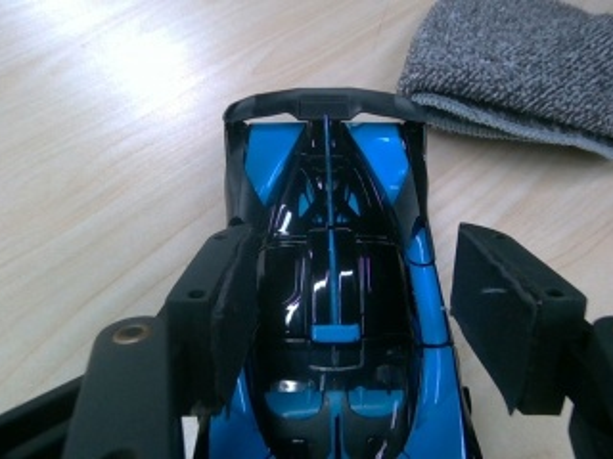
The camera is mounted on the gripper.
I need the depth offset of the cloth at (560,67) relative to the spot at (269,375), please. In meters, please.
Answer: 0.062 metres.
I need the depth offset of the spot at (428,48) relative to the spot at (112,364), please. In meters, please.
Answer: 0.111 metres.
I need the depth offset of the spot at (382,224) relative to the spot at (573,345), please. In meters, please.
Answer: 0.035 metres.
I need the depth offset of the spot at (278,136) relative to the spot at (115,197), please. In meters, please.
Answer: -0.040 metres.
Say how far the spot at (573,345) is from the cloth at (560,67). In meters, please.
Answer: 0.137 metres.
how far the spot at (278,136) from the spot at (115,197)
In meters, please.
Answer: 0.078 metres.
